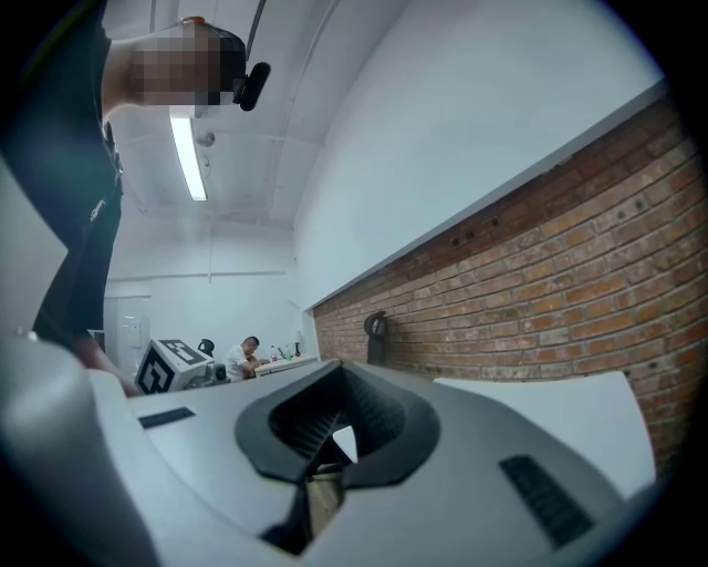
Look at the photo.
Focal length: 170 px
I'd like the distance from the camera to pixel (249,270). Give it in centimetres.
242.5 cm
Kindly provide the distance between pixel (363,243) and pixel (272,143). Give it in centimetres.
171.5 cm
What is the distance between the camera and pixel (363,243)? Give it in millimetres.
1088 mm
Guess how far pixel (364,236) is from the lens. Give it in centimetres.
107.0 cm
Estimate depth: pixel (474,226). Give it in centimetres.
61.3 cm
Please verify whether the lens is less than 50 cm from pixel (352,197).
Nope
